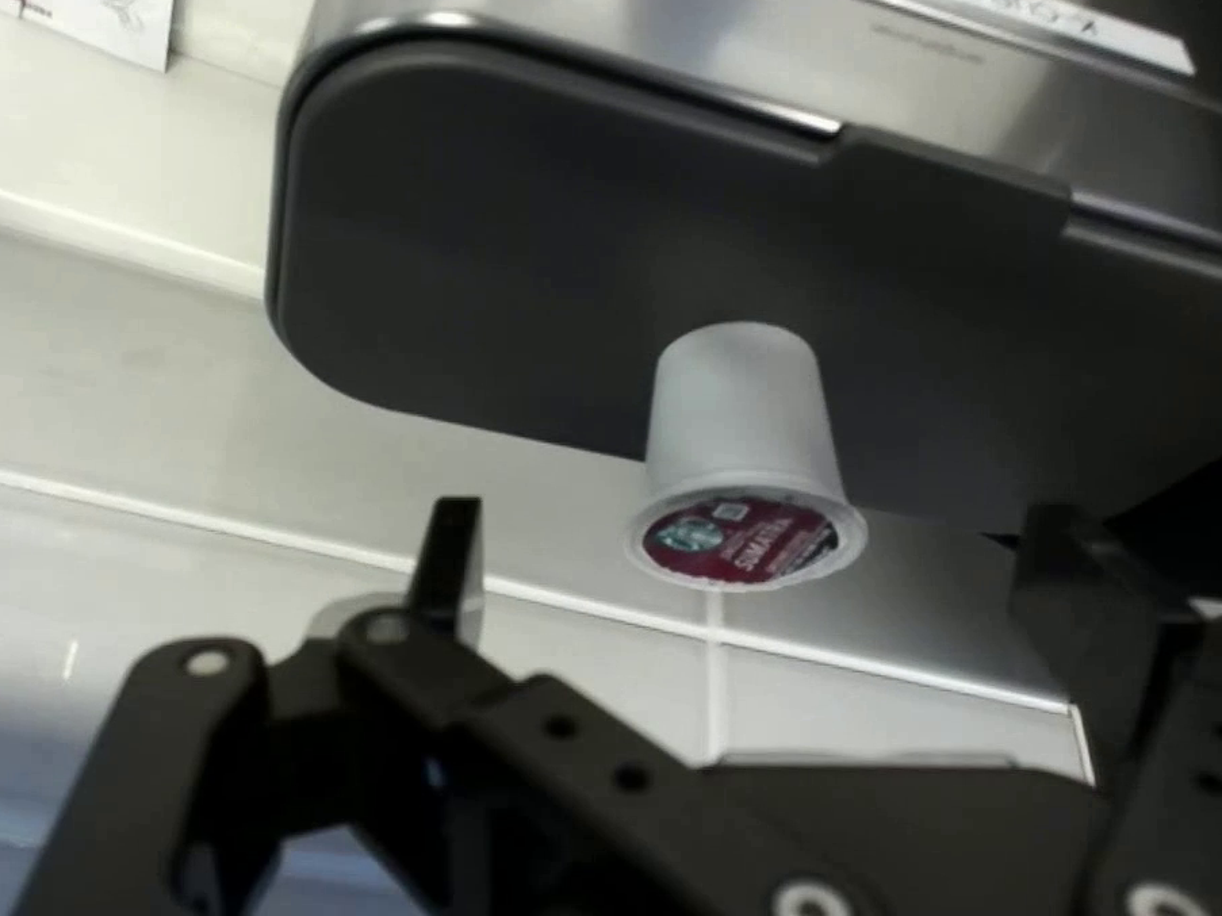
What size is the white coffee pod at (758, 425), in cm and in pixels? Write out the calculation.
Actual size ≈ 6.1 cm
Edge pixels: (743, 590), (768, 325)
Apparent size = √((768 − 743)² + (590 − 325)²) = 266 px
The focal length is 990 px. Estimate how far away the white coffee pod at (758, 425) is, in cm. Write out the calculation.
Distance from the camera = focal length × actual size / apparent size = 990 × 6.1 / 266 = 22.7 cm
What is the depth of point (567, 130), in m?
0.182
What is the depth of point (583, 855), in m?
0.080
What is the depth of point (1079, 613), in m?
0.141
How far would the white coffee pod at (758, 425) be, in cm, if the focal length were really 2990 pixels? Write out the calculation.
Distance from the camera = focal length × actual size / apparent size = 2990 × 6.1 / 266 = 68.6 cm
